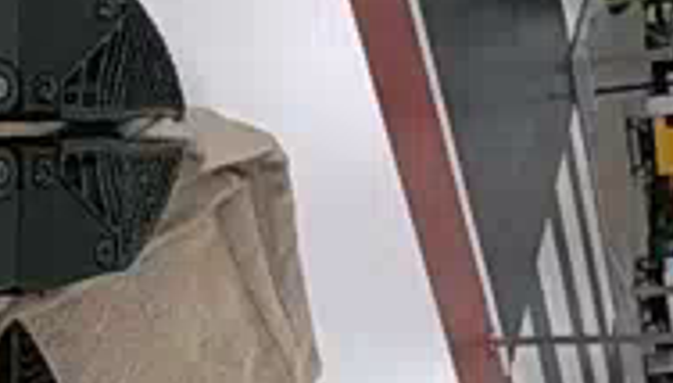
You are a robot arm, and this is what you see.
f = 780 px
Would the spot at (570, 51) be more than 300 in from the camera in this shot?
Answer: Nope.
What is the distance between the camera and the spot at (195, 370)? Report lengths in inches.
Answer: 13.7 in.
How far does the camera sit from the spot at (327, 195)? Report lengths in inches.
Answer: 19.3 in.
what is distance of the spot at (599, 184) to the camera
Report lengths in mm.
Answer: 6954 mm.
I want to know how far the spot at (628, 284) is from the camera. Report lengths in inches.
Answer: 305.9 in.
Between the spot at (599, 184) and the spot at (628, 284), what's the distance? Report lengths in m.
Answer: 1.431 m.
